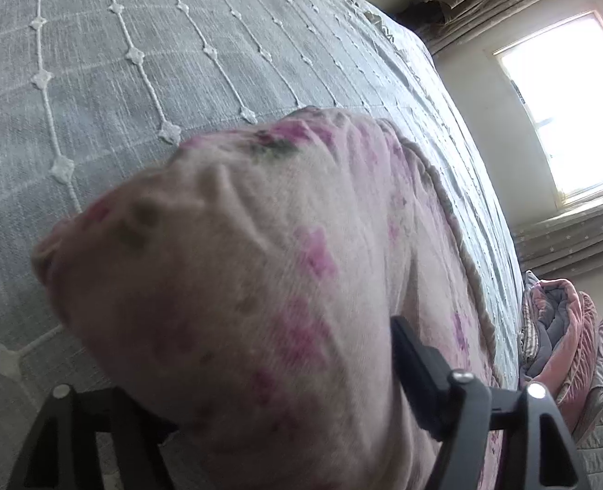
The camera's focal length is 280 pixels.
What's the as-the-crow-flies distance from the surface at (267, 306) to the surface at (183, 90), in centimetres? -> 17cm
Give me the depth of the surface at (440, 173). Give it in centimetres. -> 50cm
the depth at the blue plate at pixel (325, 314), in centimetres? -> I can't find the blue plate in this picture.
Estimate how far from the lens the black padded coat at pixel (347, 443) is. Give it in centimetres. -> I can't see the black padded coat here.
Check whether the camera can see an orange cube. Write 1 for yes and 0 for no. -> 0
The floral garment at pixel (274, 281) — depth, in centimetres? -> 7cm
